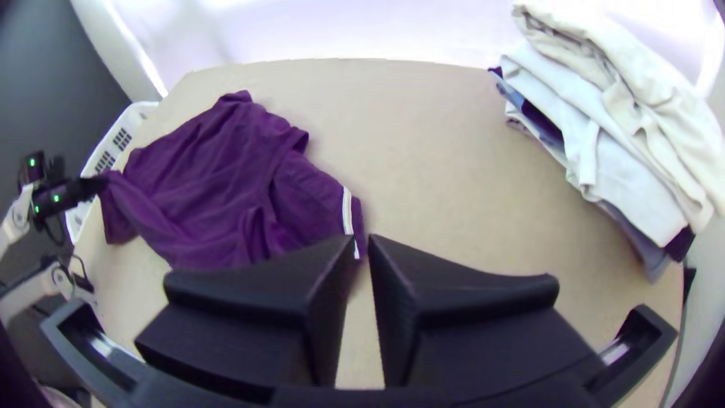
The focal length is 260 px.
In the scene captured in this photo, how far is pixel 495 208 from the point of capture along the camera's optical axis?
0.241m

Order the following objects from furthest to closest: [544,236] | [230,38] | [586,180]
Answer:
1. [230,38]
2. [544,236]
3. [586,180]

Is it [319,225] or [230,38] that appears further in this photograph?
[230,38]

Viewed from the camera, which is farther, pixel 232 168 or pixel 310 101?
pixel 310 101

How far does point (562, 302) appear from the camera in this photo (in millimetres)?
167

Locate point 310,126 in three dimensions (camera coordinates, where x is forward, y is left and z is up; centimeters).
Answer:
(36.6, 7.7, 6.7)

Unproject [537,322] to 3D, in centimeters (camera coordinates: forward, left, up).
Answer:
(3.5, -3.4, -2.9)

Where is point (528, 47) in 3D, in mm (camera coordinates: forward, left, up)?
(212, -177, 135)

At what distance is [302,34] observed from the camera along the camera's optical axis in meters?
0.513

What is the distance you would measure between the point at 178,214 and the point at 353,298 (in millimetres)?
280

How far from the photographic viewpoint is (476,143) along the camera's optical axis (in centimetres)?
29.2

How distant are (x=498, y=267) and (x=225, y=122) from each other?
41.7 cm

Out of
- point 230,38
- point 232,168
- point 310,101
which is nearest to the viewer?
point 232,168

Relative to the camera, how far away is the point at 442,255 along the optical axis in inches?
8.96

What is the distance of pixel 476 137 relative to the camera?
0.974 feet

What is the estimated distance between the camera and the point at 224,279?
0.042 m

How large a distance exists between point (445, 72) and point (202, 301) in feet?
1.401

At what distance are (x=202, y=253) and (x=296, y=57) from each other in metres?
0.489

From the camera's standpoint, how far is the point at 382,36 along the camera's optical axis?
0.454 m

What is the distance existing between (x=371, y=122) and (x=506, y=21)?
296mm

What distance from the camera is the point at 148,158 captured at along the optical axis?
40.8 cm

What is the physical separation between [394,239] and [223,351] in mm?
228

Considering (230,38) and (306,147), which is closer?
(306,147)
